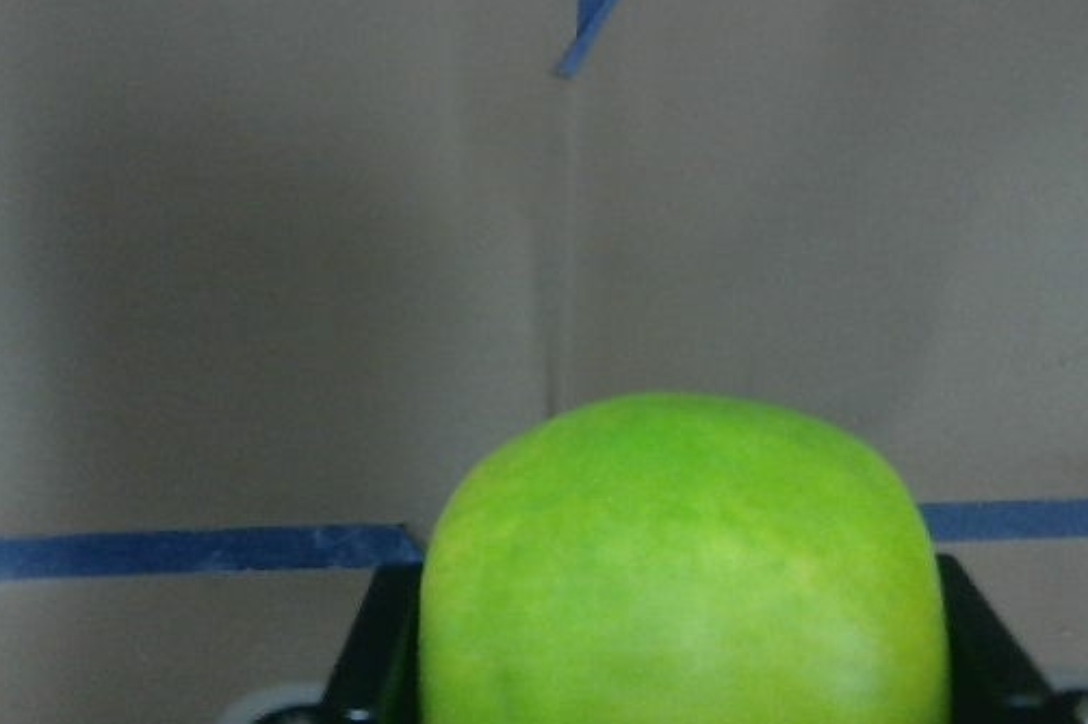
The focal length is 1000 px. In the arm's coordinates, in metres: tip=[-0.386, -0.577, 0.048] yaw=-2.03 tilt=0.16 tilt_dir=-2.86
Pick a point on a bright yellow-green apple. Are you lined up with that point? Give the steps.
Bright yellow-green apple: pixel (670, 573)
Where the gripper would land: (660, 599)
Offset right in the image ≈ -0.003 m
Offset up in the image ≈ 0.020 m
Image right, in the arm's axes = (cos(yaw), sin(yaw)) = (cos(-2.03), sin(-2.03)) = (-0.443, -0.896)
Image up, in the arm's axes = (-sin(yaw), cos(yaw)) = (0.896, -0.443)
Move = offset right * image right + offset up * image up = -0.003 * (-0.443, -0.896) + 0.020 * (0.896, -0.443) = (0.019, -0.006) m
Target = tip + move = (-0.386, -0.577) + (0.019, -0.006) = (-0.367, -0.583) m
Length of the move = sqrt(0.019^2 + (-0.006)^2) = 0.01992 m
Lined up (within 0.02 m)? 0.01992 < 0.02, so yes
